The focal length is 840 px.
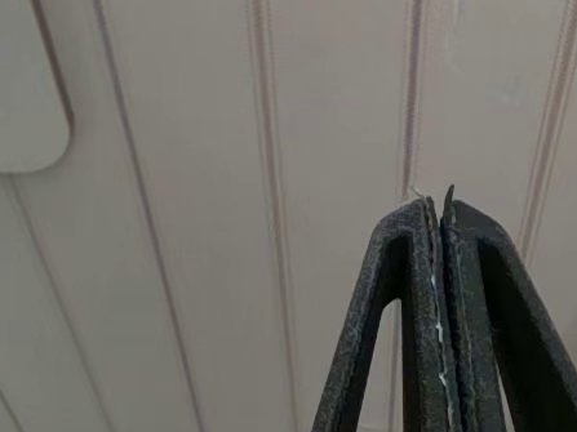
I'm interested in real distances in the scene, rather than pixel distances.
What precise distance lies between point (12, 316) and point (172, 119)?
0.347 m

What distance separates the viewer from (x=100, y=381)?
1028mm

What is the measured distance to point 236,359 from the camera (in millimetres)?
978

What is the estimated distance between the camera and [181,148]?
757 millimetres

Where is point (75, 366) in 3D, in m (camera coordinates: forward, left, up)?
(1.007, 0.245, -0.177)

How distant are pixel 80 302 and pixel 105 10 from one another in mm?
364

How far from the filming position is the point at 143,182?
788 mm

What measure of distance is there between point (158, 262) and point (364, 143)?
0.849 ft

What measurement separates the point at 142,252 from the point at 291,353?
0.724ft

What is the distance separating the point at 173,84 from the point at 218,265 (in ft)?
0.729

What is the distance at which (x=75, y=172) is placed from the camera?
78.6 cm

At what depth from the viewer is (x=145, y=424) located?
109.2cm

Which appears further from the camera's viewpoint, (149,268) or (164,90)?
(149,268)

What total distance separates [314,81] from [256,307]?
11.90 inches

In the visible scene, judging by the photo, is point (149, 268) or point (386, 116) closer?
point (386, 116)

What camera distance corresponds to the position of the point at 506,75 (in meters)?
0.677

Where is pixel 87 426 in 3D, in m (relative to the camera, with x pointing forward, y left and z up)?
(1.103, 0.255, -0.271)

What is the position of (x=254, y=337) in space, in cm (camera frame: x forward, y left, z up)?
(94.8, 3.4, -13.5)

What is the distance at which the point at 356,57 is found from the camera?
2.221ft

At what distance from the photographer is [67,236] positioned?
0.849 m
